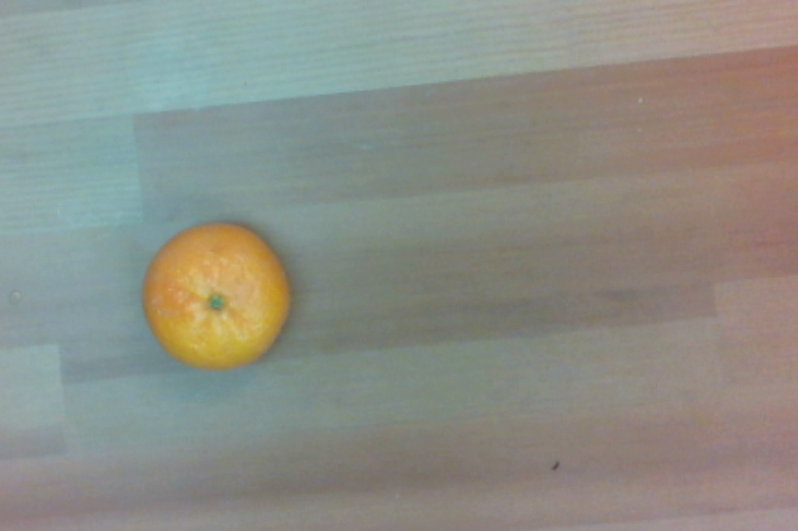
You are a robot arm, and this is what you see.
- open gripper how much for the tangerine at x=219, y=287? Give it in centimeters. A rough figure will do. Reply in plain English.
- Maybe 5 cm.
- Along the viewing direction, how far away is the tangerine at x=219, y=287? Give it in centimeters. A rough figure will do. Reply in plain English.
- That's 41 cm.
